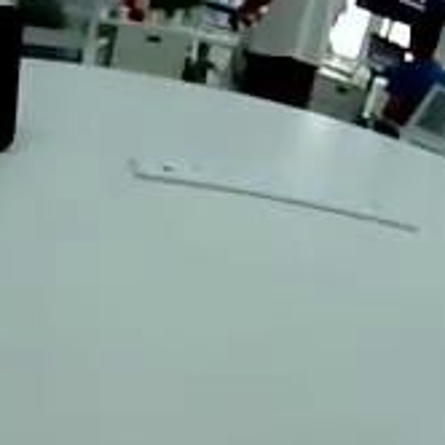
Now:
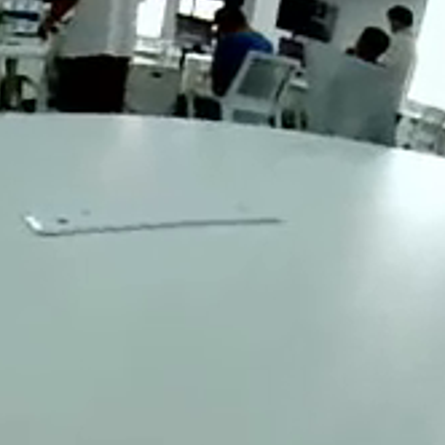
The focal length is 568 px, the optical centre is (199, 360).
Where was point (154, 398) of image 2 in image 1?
[173, 354]
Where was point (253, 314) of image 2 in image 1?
[336, 304]
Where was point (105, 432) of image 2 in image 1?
[96, 373]
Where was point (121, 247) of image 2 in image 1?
[218, 207]
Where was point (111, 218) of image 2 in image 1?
[221, 180]
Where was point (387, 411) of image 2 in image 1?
out of view
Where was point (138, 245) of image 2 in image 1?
[237, 209]
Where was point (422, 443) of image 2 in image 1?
out of view
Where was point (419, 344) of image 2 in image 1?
out of view
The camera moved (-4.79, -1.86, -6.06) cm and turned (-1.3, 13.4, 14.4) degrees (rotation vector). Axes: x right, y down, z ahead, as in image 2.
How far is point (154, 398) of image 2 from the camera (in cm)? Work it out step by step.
Same point in image 1: (173, 354)
Lens distortion: small
Without the rotation = (173, 354) rotated by (1.3, -13.4, -14.4) degrees = (35, 365)
Shift in x = 35 - 154 = -119 px
Pixels from centre = 35 - 199 = -164 px
Depth = (focal length * move right - pixels from centre * move ahead) / shift = (568 * (-4.79) - (-164) * (-6.06)) / (-119) = (-2720.72 - 993.84) / (-119) = -3714.56 / (-119) = 31.2 cm
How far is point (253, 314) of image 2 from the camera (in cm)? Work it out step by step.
Same point in image 1: (336, 304)
Lens distortion: small
Without the rotation = (336, 304) rotated by (1.3, -13.4, -14.4) degrees = (183, 277)
Shift in x = 183 - 253 = -70 px
Pixels from centre = 183 - 199 = -16 px
Depth = (focal length * move right - pixels from centre * move ahead) / shift = (568 * (-4.79) - (-16) * (-6.06)) / (-70) = (-2720.72 - 96.96) / (-70) = -2817.68 / (-70) = 40.3 cm
